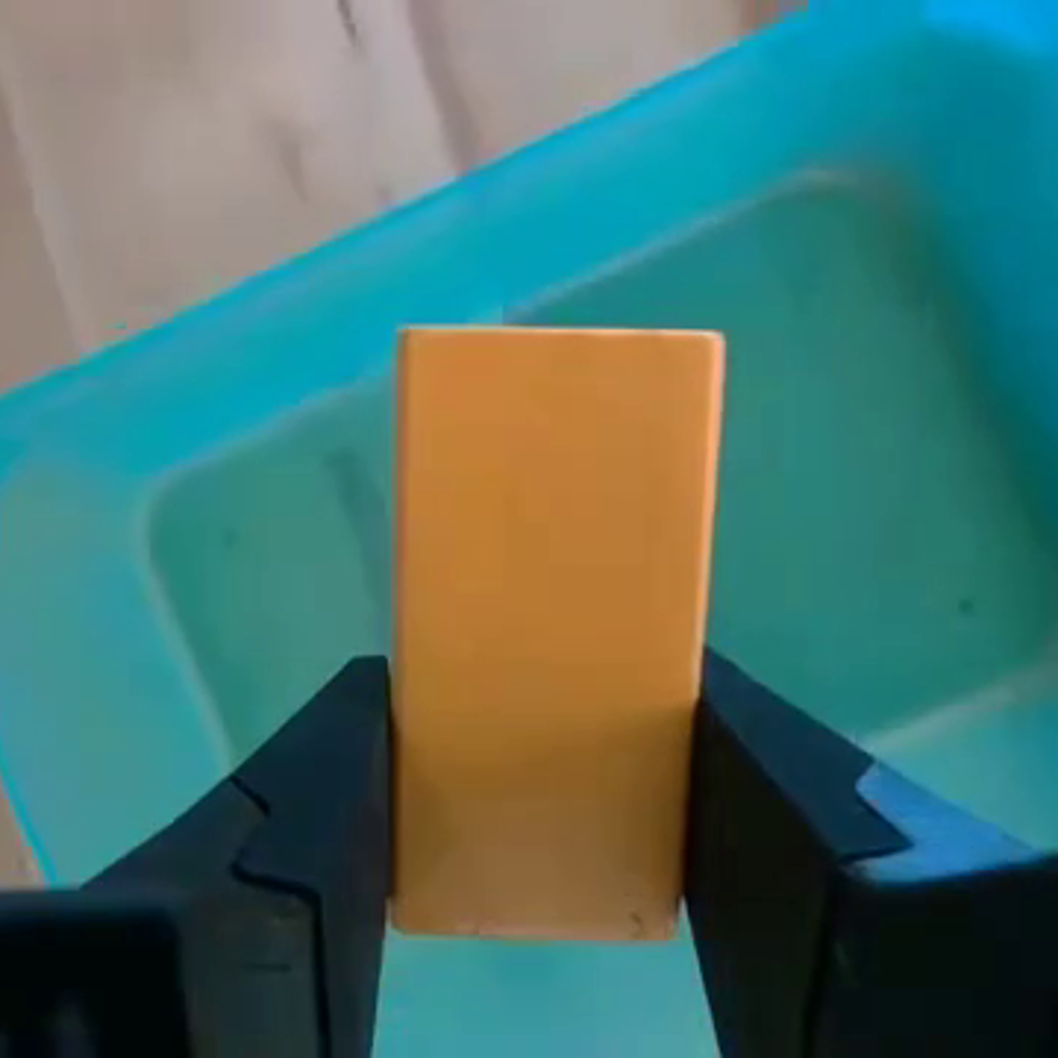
Operator: To hold on to the part of the teal bin located at (57, 471) with a single half-width crop, which side should I cut away, right or left?
Robot: Right.
Operator: Suppose the lens faces south horizontally: is the teal bin located at (57, 471) more to the west or east of the image centre?
Robot: East.
